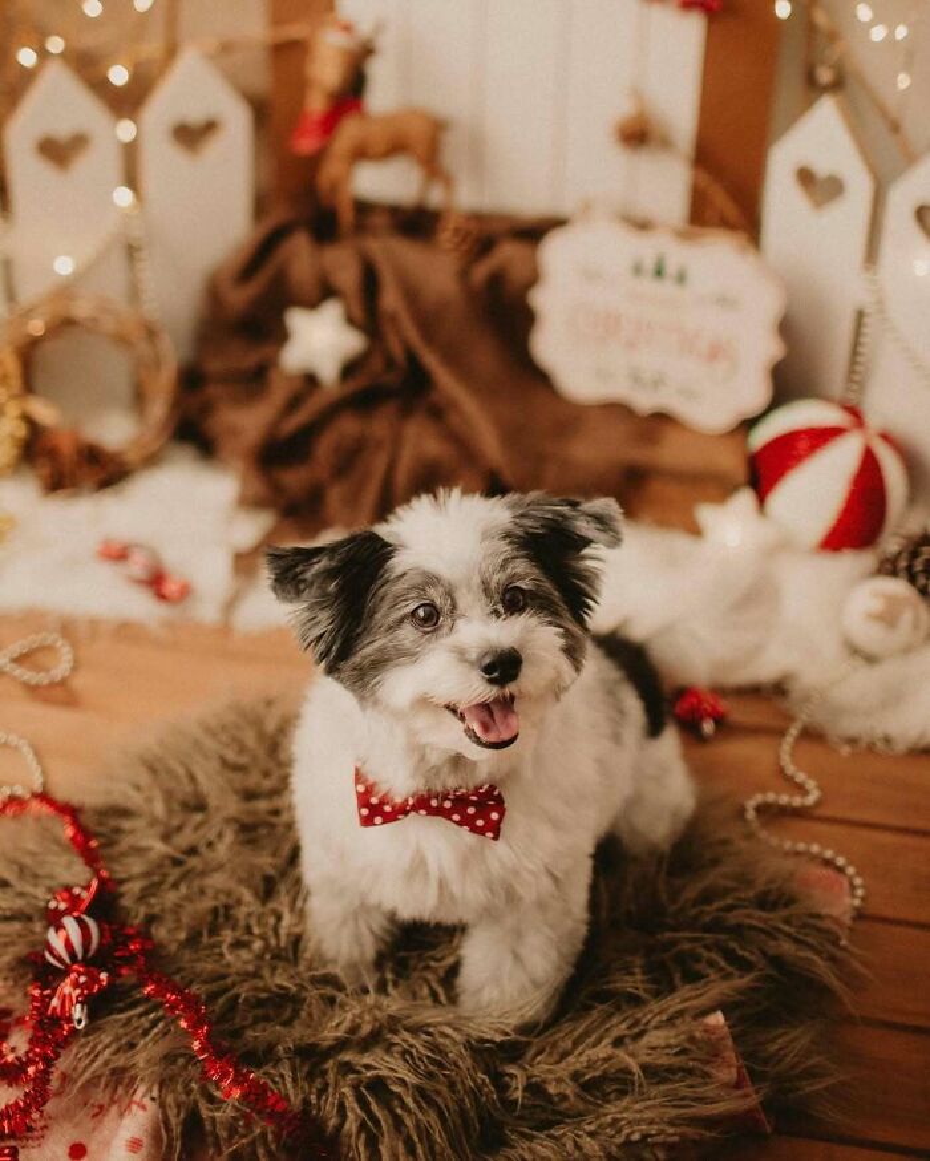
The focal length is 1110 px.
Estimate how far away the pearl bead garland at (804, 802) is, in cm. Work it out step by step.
Endpoints: (783, 735), (852, 918)
Physical span ≈ 34.2 cm
Apparent span = √((852 - 783)² + (918 - 735)²) = 196 px
Distance from the camera = focal length × physical span / apparent span = 1110 × 34.2 / 196 = 193.7 cm
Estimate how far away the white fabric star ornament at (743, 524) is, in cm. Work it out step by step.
Endpoints: (700, 536), (762, 511)
Physical span ≈ 14.5 cm
Apparent span = √((762 - 700)² + (536 - 511)²) = 67 px
Distance from the camera = focal length × physical span / apparent span = 1110 × 14.5 / 67 = 240.2 cm
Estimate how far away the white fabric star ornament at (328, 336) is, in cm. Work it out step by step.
Endpoints: (330, 297), (330, 387)
Physical span ≈ 21.0 cm
Apparent span = 387 - 297 = 90 px
Distance from the camera = focal length × physical span / apparent span = 1110 × 21.0 / 90 = 259.0 cm
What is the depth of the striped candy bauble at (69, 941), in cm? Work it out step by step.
Endpoints: (45, 941), (100, 941)
Physical span ≈ 7.4 cm
Apparent span = 100 - 45 = 55 px
Distance from the camera = focal length × physical span / apparent span = 1110 × 7.4 / 55 = 149.3 cm
